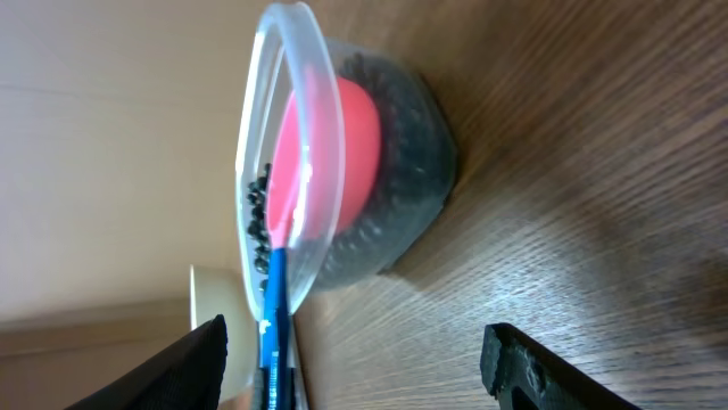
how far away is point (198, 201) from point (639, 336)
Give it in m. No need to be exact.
Estimated: 0.78 m.
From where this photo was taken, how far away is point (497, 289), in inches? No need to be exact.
Its depth is about 6 in.
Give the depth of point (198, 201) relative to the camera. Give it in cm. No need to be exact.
Looks like 76 cm.
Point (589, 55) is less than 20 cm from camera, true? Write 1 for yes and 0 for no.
1
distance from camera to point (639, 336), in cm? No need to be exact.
The depth is 10 cm.
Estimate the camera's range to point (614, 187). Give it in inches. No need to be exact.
Estimated at 4 in.
